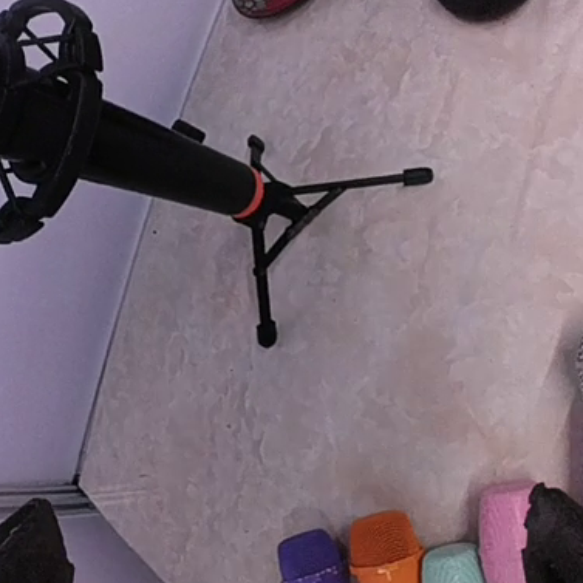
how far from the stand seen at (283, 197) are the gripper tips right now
31.5cm
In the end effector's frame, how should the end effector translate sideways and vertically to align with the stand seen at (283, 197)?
0.3cm left / 4.5cm down
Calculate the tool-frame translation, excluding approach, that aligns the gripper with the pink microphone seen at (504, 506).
12.0cm right / 15.2cm down
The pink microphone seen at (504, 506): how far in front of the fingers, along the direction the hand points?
11.6cm
